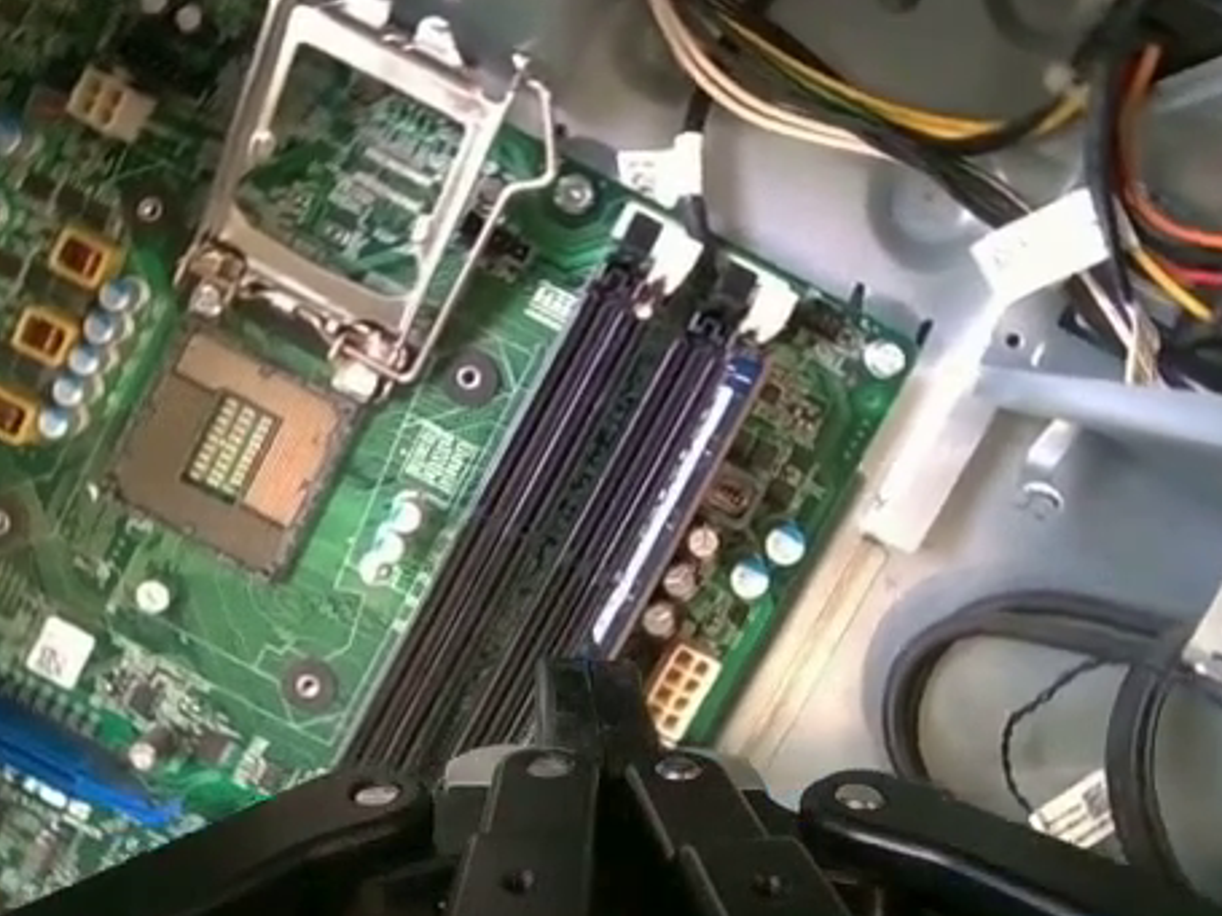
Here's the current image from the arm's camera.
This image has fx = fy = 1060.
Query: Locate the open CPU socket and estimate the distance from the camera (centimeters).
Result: 232,452, 22.4 cm
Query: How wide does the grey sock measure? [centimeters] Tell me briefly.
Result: No grey sock in view, so I can't say.
